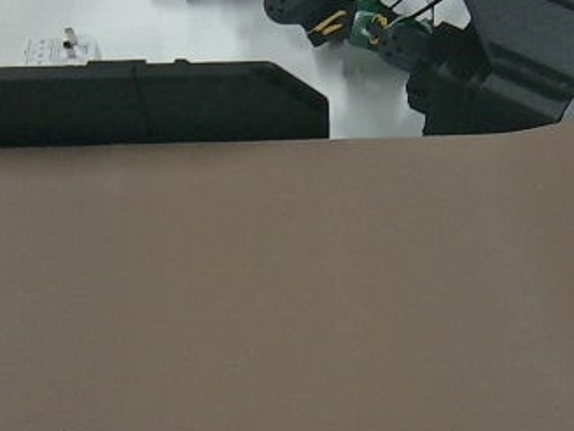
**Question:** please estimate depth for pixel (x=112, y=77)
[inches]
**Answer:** Pixel (x=112, y=77) has a depth from the camera of 17.9 in.

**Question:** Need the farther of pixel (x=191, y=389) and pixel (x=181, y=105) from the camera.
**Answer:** Comparing how far pixel (x=191, y=389) and pixel (x=181, y=105) are from the camera, the farther is pixel (x=181, y=105).

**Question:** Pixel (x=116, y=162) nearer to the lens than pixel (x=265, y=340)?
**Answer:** no

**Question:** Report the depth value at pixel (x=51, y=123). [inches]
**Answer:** The depth of pixel (x=51, y=123) is 19.2 in.

